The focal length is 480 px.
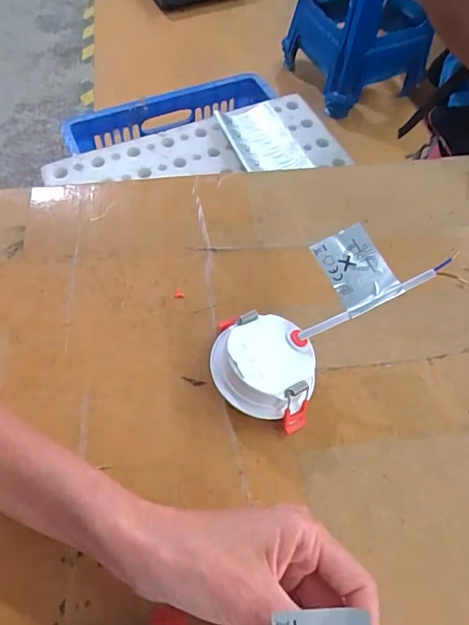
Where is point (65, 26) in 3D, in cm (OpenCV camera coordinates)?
(-74.2, -125.3, 202.6)

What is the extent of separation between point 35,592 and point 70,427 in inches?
3.53

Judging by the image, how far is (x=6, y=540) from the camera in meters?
0.286

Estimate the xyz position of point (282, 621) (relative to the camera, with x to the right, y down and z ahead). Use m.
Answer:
(0.019, 0.126, 0.207)

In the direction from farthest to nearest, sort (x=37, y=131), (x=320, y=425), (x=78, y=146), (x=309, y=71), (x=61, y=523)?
(x=309, y=71) → (x=37, y=131) → (x=78, y=146) → (x=320, y=425) → (x=61, y=523)

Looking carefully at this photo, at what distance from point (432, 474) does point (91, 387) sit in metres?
0.229

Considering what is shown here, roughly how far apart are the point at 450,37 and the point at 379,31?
3.106ft

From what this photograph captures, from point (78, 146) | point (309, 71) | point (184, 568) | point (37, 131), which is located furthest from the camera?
point (309, 71)

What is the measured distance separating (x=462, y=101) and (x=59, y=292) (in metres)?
0.686

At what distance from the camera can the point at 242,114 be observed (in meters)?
0.970

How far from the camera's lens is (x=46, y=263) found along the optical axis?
0.377 m

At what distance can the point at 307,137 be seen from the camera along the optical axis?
0.940 m

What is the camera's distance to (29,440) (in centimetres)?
25.9

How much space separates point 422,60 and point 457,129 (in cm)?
113.6

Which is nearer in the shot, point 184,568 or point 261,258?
point 184,568

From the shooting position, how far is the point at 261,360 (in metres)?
0.314

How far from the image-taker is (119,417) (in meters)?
0.325

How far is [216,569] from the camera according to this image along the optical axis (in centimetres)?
22.2

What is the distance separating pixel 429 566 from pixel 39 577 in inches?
8.73

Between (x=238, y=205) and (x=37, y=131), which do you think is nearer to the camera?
(x=238, y=205)

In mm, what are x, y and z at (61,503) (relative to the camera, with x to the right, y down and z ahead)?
(-86, 93, 245)

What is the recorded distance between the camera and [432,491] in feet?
1.020

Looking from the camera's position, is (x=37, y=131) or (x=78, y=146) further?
(x=37, y=131)
